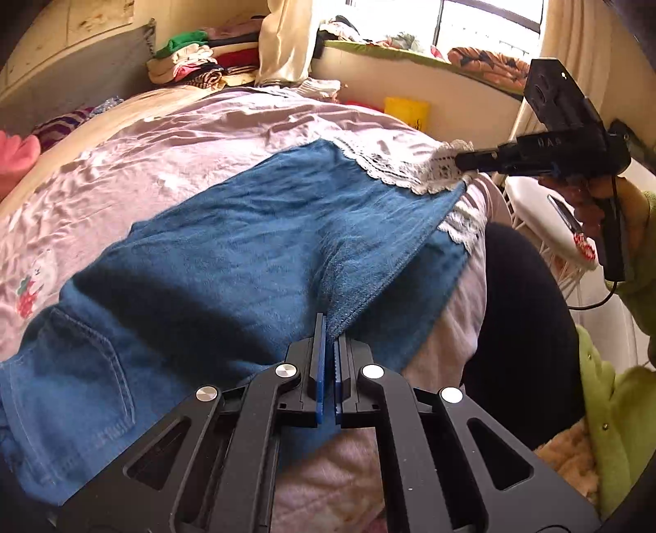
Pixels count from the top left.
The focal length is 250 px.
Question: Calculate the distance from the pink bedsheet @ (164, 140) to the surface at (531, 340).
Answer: 57.4 cm

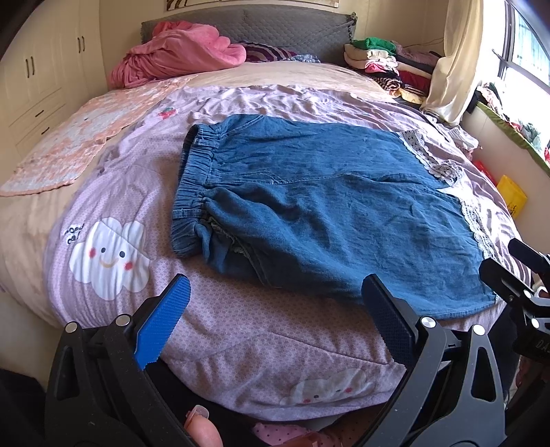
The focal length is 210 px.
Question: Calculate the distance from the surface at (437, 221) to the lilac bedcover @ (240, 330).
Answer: 28.1 cm

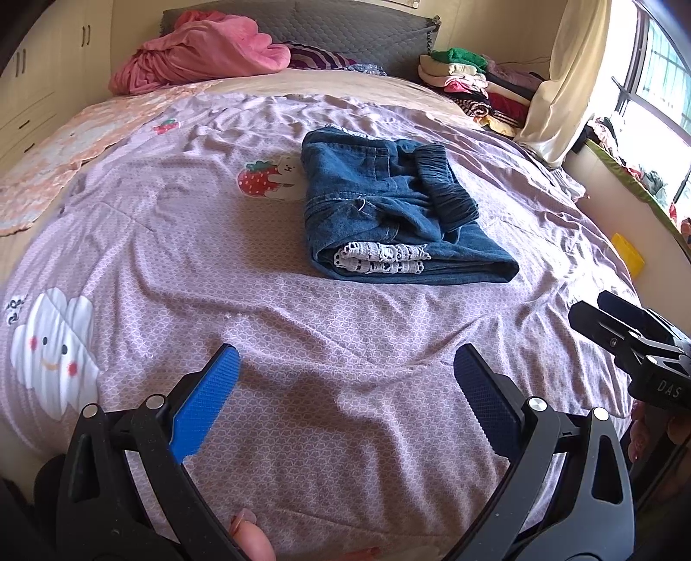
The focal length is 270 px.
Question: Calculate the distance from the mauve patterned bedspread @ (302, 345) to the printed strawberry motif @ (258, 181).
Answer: 18.0 cm

